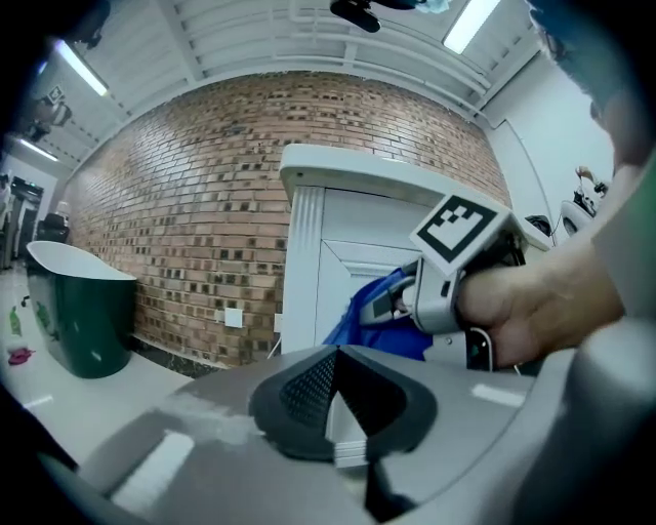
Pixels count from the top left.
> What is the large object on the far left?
a green and white bathtub
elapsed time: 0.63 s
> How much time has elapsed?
0.63 s
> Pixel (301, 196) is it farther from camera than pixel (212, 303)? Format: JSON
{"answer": false}
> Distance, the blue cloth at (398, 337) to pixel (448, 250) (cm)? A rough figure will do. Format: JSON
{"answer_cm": 10}
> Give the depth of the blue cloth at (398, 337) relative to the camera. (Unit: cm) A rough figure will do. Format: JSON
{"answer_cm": 14}
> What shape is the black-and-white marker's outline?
Square
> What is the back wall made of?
It seems to be made of brick.
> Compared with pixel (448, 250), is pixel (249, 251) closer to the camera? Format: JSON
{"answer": false}
